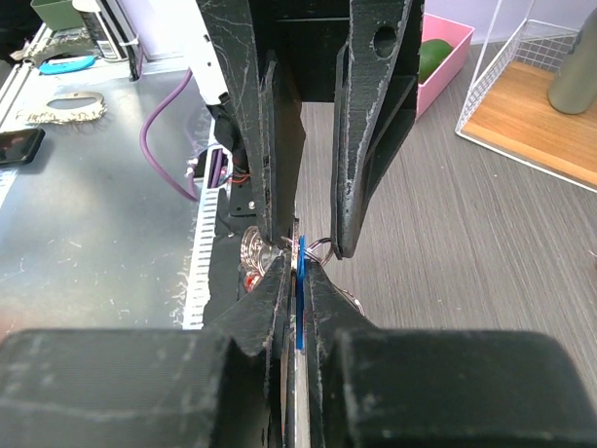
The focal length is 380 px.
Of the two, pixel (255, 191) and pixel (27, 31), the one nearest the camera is pixel (255, 191).
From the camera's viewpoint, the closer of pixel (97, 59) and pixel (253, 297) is pixel (253, 297).
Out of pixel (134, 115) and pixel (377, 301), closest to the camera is pixel (377, 301).
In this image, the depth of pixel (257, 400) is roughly 2.4 in.
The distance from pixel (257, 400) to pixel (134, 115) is 28.7 in.
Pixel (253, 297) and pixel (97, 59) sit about 34.9 in from each other.
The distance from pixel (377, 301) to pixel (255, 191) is 13.6 in.
